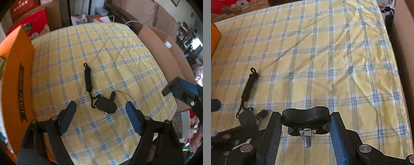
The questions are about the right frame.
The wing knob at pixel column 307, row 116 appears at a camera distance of twelve centimetres.
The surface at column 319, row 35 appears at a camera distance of twenty-eight centimetres.
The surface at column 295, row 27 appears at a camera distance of thirty centimetres.
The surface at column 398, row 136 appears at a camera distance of seventeen centimetres.
